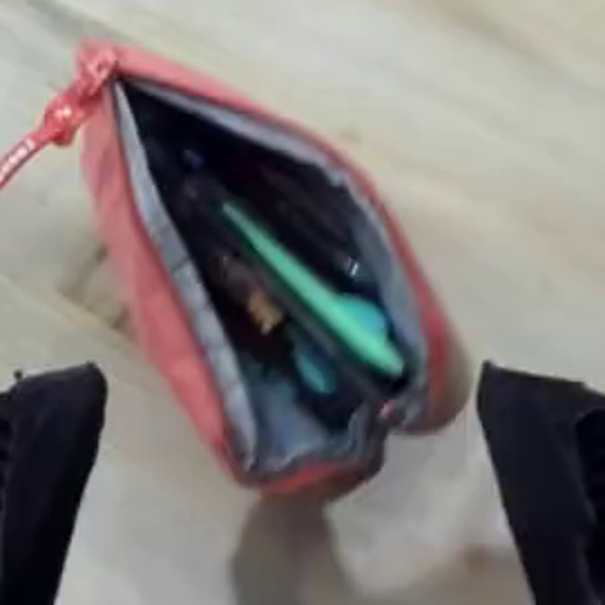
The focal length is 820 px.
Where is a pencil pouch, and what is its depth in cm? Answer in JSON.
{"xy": [257, 271], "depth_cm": 34.8}
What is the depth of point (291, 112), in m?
0.418
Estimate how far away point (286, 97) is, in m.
0.421
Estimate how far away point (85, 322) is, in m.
0.407
